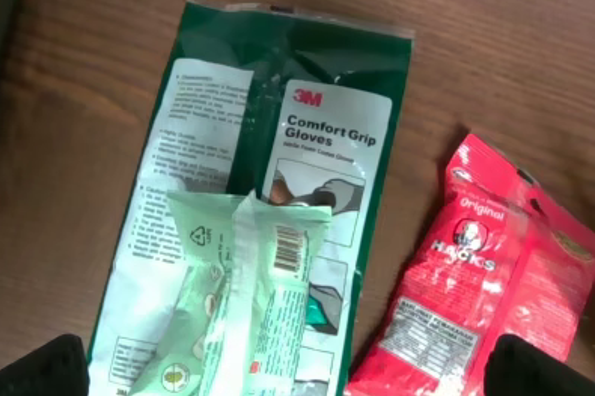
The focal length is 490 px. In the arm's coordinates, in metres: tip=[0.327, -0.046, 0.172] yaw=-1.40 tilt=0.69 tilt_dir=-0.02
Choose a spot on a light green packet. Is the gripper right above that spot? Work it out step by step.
Light green packet: pixel (229, 344)
Where the gripper would land: (234, 325)
Error right in the picture ≈ -0.002 m
Error up in the picture ≈ -0.008 m
Picture right, in the arm's axes = (cos(yaw), sin(yaw)) = (cos(-1.40), sin(-1.40)) = (0.170, -0.985)
Picture up, in the arm's axes = (-sin(yaw), cos(yaw)) = (0.985, 0.170)
Move = error right × picture right + error up × picture up = -0.002 × (0.170, -0.985) + (-0.008) × (0.985, 0.170) = (-0.008, 0.001) m
New position = tip + move = (0.327, -0.046) + (-0.008, 0.001) = (0.319, -0.045) m
Distance to move = √((-0.008)² + 0.001²) = 0.008 m
Lined up (within 0.02 m)? 0.008 < 0.02, so yes
